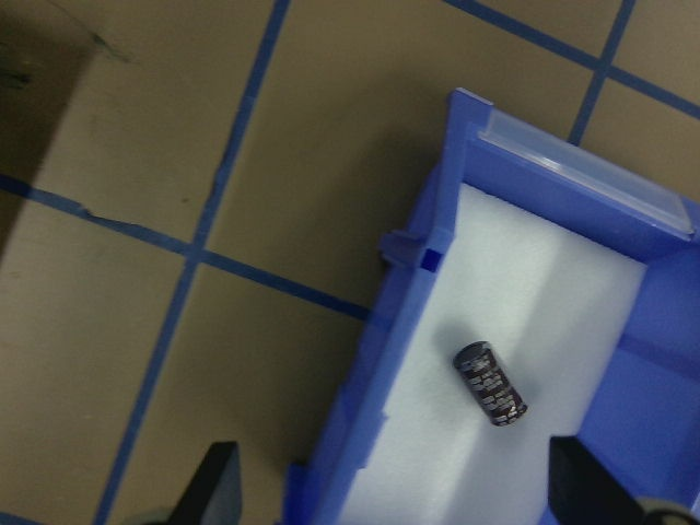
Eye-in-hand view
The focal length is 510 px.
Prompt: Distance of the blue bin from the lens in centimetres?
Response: 25.7

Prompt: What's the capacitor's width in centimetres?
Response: 2.9

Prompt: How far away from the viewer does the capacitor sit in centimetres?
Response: 37.1

